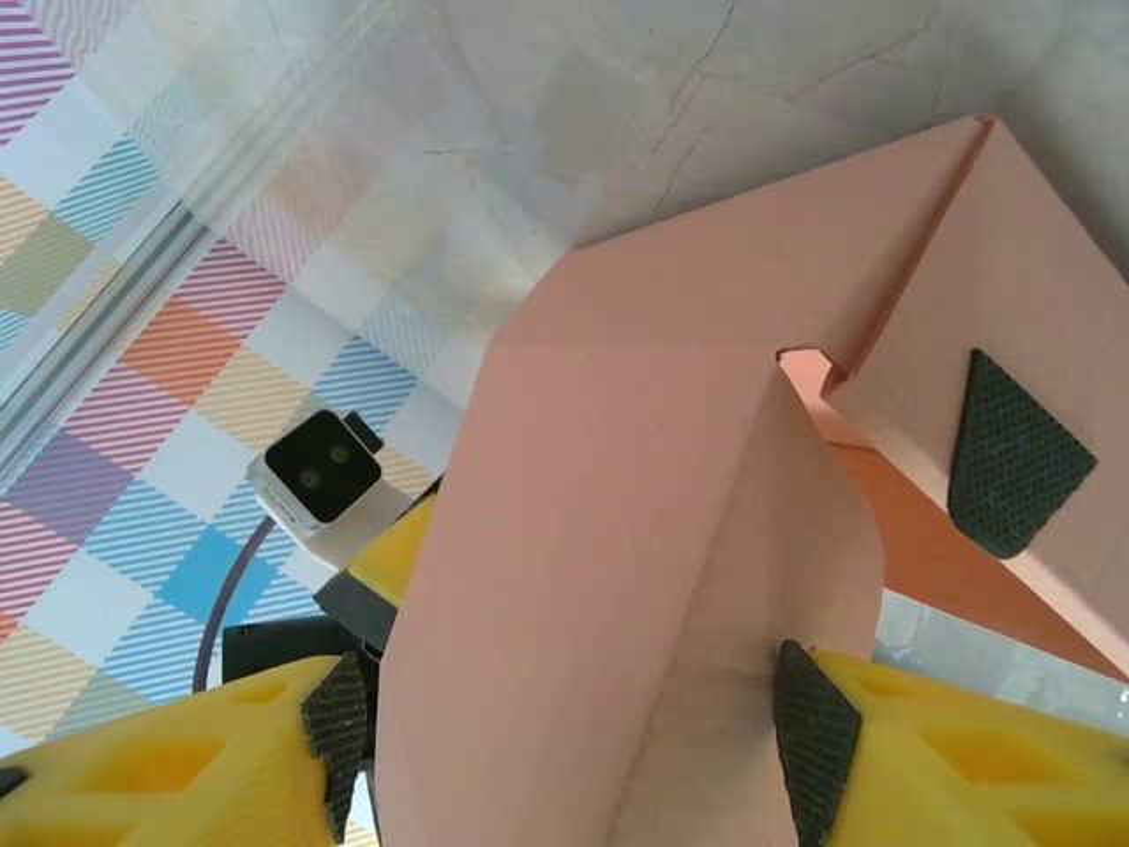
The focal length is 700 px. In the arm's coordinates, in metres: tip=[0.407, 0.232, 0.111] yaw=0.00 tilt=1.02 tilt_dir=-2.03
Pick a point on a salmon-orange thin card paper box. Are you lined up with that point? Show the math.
Salmon-orange thin card paper box: pixel (743, 554)
Going straight down, the gripper lands at: (658, 552)
Offset right in the image ~ 0.010 m
Offset up in the image ~ 0.002 m
Image right, in the arm's axes = (cos(yaw), sin(yaw)) = (cos(0.00), sin(0.00)) = (1.000, 0.000)
Image up, in the arm's axes = (-sin(yaw), cos(yaw)) = (0.000, 1.000)
Move = offset right * image right + offset up * image up = 0.010 * (1.000, 0.000) + 0.002 * (0.000, 1.000) = (0.010, 0.002) m
New position = tip + move = (0.407, 0.232) + (0.010, 0.002) = (0.417, 0.234) m
Distance to move = sqrt(0.010**2 + 0.002**2) = 0.010 m
Lined up (within 0.02 m)? 0.010 < 0.02, so yes
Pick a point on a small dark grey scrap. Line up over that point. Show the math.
Small dark grey scrap: pixel (1016, 466)
Going straight down, the gripper lands at: (658, 552)
Offset right in the image ~ 0.033 m
Offset up in the image ~ 0.006 m
Image right, in the arm's axes = (cos(yaw), sin(yaw)) = (cos(0.00), sin(0.00)) = (1.000, 0.000)
Image up, in the arm's axes = (-sin(yaw), cos(yaw)) = (0.000, 1.000)
Move = offset right * image right + offset up * image up = 0.033 * (1.000, 0.000) + 0.006 * (0.000, 1.000) = (0.033, 0.006) m
New position = tip + move = (0.407, 0.232) + (0.033, 0.006) = (0.440, 0.238) m
Distance to move = sqrt(0.033**2 + 0.006**2) = 0.034 m
Lined up before moving (within 0.02 m)? 0.034 >= 0.02, so no
